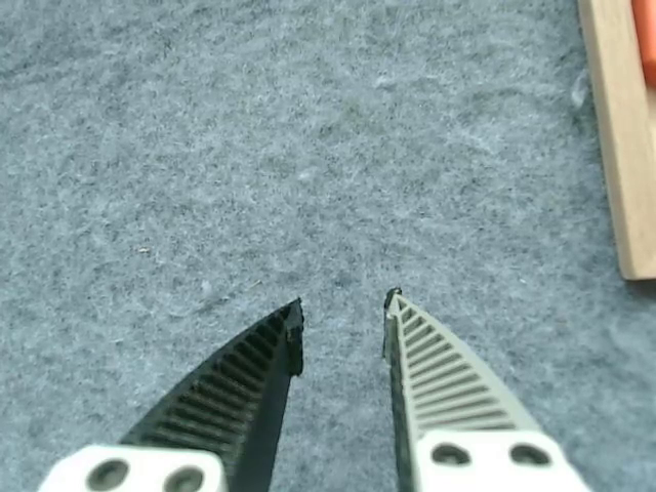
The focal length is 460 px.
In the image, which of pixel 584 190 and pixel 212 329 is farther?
pixel 212 329

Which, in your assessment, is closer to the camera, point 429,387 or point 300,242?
point 429,387

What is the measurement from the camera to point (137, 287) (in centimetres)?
16.1

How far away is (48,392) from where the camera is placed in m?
0.166

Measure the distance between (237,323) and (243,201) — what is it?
0.040 meters

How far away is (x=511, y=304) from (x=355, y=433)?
6.1cm

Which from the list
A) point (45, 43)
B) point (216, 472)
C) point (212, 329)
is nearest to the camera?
point (216, 472)

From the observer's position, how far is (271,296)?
5.92 inches

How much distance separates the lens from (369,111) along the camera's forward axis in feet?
0.482

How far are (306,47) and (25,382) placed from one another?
15.5 cm

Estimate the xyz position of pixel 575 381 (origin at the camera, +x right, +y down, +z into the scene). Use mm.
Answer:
(70, 37, 130)

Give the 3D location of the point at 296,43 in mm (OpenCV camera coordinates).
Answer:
(-10, -68, 153)

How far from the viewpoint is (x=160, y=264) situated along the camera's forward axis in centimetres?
15.9

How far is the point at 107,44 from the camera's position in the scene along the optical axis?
16.8 cm

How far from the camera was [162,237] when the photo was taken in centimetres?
16.0

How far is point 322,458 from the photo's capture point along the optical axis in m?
0.144

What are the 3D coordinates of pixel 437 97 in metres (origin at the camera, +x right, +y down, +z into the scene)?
(0.034, -0.046, 0.143)

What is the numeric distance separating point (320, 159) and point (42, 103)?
110mm

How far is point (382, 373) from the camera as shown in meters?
0.141

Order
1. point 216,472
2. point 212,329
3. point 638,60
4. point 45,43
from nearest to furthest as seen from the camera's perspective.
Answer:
point 216,472 < point 638,60 < point 212,329 < point 45,43

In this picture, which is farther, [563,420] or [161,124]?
[161,124]

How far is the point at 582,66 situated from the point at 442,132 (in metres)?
0.043
